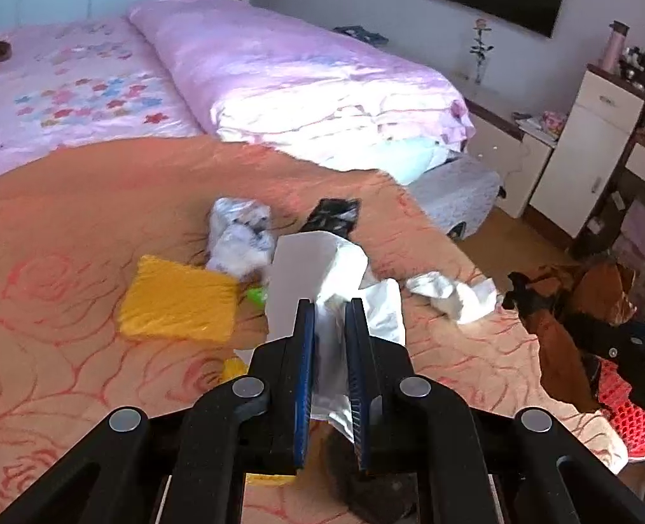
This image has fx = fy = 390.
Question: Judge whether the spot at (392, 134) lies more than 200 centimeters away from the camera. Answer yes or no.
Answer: No.

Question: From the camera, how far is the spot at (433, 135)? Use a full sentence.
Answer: From the look of it, the spot at (433, 135) is 109.0 centimeters from the camera.

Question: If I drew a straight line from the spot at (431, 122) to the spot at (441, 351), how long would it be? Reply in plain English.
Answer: Straight-line distance, the spot at (431, 122) to the spot at (441, 351): 92.3 centimeters.

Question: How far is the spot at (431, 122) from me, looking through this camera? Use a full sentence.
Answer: The camera sees the spot at (431, 122) at a depth of 105.3 centimeters.

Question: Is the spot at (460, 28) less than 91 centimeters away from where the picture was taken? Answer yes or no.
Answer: No.

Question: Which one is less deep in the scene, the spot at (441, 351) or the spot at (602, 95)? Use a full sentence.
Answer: From the camera's viewpoint, the closer of the spot at (441, 351) and the spot at (602, 95) is the spot at (441, 351).

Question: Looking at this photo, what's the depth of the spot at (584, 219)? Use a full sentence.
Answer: Measured from the camera, the spot at (584, 219) is 138.8 centimeters away.

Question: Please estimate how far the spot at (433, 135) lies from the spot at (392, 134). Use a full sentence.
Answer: From the spot at (433, 135) to the spot at (392, 134) it is 19.4 centimeters.

